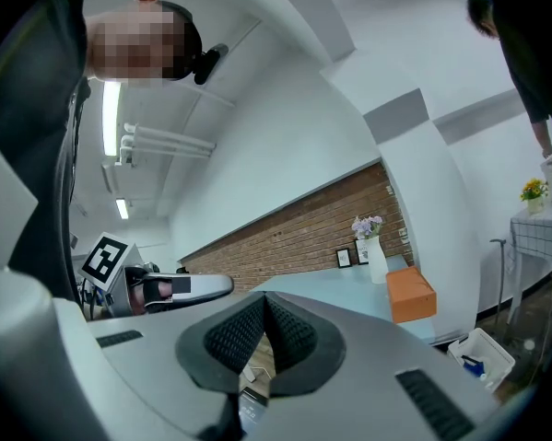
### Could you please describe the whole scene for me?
A gripper with dark, textured jaws fills the foreground of a room with white walls and a strip of brick. Beyond it is a light blue table with a white vase of pale purple flowers, picture frames and an orange box, and a white bin with something blue inside stands on the floor to the right. Parts of two people are visible near the top corners, and yellow flowers sit on a checked tablecloth at the right edge.

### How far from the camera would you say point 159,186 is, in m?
2.69 m, roughly.

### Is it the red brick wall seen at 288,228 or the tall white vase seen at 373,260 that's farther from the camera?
My answer is the red brick wall.

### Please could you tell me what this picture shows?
It shows a wide-angle view from behind a gripper's dark jaws, looking into a white-walled room with a table holding a flower vase and an orange box.

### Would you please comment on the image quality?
The image has strong fisheye distortion with dark corners, and a person's face has been pixelated.

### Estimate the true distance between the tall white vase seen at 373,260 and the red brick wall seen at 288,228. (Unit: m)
0.86 m or so.

